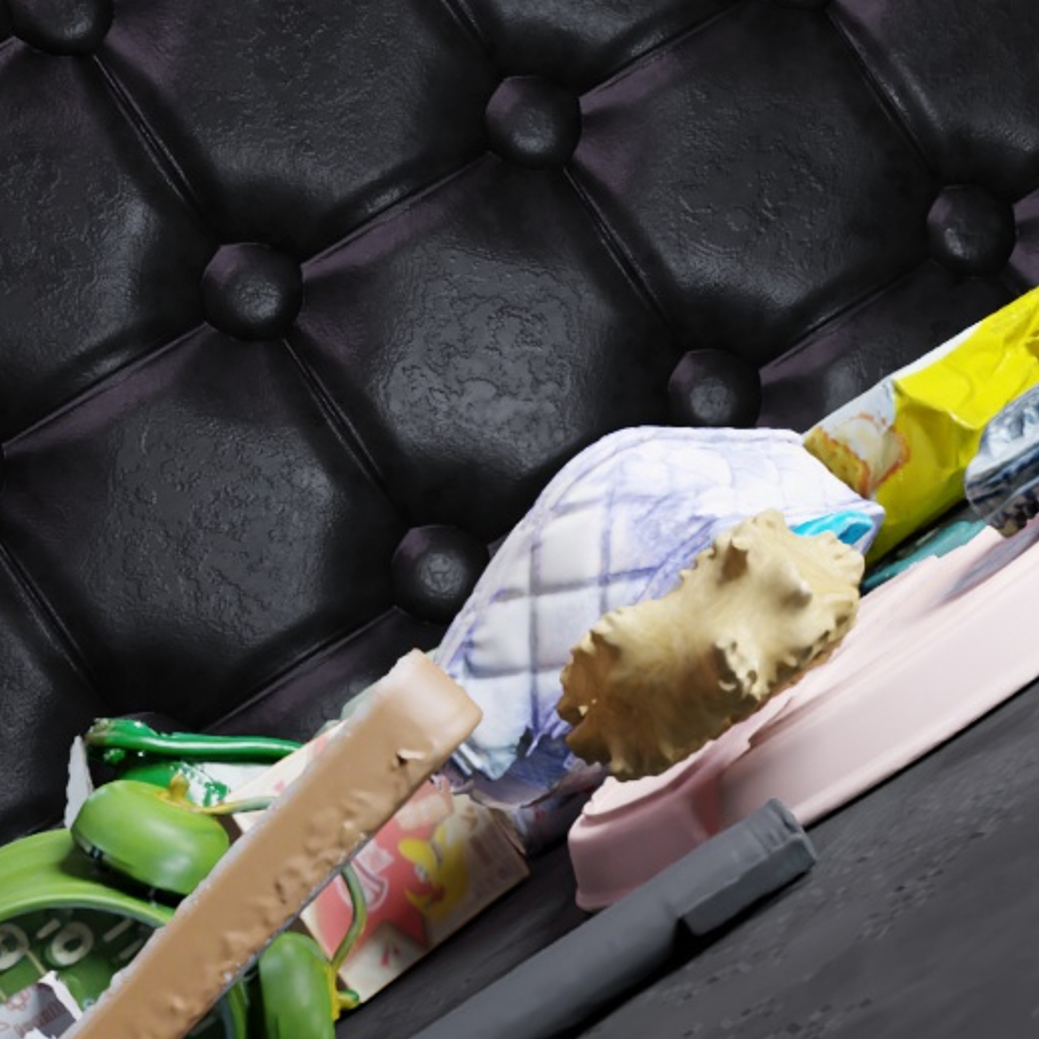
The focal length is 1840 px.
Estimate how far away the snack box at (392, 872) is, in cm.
72.8
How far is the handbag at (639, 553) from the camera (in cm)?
68.0
